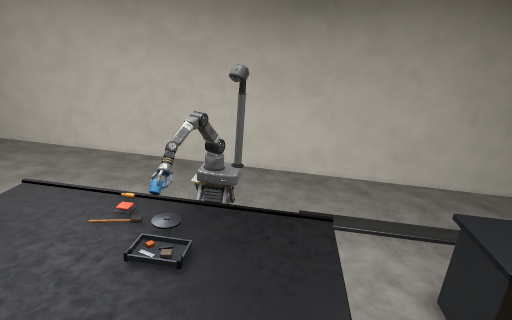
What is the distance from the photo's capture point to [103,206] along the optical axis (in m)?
1.934

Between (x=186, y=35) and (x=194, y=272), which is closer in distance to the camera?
(x=194, y=272)

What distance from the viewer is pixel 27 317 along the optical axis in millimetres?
1160

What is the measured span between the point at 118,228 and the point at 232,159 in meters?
3.510

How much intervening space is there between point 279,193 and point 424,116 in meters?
2.331

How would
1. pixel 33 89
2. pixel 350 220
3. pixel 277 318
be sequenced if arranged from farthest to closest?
pixel 33 89 → pixel 350 220 → pixel 277 318

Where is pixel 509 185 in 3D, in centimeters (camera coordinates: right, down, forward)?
(369.3, 37.2, 481.7)

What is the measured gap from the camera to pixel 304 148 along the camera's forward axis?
5006 millimetres

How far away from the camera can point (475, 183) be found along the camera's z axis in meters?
4.867

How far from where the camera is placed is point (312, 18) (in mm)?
4416

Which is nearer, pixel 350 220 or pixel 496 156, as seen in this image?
pixel 350 220

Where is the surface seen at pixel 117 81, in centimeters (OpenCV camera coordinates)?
(-210.1, -119.1, 501.7)

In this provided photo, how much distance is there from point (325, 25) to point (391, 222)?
8.751 ft

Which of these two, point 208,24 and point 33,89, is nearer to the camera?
point 208,24

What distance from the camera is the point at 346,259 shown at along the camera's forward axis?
309.5 centimetres

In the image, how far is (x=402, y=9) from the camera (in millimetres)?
4256

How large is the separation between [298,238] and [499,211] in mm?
3961

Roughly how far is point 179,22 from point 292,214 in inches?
146.09

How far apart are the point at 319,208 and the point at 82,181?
9.910ft

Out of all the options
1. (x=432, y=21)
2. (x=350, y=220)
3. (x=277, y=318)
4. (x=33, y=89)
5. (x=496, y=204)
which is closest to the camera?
(x=277, y=318)

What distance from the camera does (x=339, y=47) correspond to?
4.491 m

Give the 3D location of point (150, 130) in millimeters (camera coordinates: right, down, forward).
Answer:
(-1662, -465, 5210)

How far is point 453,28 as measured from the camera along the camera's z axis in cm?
425.7
